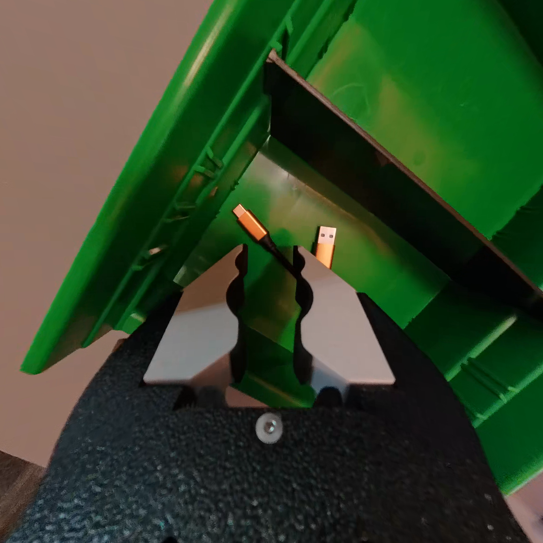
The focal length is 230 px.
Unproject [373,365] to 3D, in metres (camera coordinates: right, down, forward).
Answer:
(0.030, 0.028, 0.067)

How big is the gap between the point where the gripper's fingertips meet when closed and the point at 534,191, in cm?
20.5

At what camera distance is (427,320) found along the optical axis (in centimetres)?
18.3

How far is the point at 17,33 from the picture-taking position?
12.5 centimetres

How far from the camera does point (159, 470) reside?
0.044 meters

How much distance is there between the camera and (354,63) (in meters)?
0.138

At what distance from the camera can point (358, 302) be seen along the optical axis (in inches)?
3.57

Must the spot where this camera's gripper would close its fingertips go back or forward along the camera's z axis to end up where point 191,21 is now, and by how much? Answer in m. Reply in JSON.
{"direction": "back", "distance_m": 0.023}

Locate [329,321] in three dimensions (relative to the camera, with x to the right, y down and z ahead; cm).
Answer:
(2.1, 1.8, 8.2)

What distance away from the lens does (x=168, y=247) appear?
0.367 ft

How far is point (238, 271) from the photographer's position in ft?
0.349

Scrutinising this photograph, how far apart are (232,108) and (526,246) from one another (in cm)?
20.9

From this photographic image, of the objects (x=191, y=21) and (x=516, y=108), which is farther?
(x=516, y=108)

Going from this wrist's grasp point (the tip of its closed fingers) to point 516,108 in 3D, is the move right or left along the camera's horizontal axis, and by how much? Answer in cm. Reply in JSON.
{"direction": "right", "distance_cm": 16.6}

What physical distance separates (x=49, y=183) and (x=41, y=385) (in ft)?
0.544

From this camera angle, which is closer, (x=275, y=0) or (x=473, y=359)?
(x=275, y=0)

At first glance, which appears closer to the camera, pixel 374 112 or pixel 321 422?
pixel 321 422

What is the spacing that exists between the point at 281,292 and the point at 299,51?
0.137 m

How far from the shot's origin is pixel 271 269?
0.571 feet

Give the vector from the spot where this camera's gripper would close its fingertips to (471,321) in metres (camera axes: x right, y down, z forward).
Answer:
(0.139, 0.049, 0.005)

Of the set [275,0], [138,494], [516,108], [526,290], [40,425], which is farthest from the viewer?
[40,425]

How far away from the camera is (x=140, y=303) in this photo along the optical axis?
12.7cm

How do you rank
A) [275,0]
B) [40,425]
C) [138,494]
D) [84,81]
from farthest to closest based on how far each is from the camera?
[40,425]
[84,81]
[275,0]
[138,494]

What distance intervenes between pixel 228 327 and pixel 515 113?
23.4 cm

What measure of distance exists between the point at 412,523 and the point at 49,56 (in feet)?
0.787

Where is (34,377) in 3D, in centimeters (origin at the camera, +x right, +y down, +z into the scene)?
(-19.6, 8.7, 18.8)

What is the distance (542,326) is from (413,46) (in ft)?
0.597
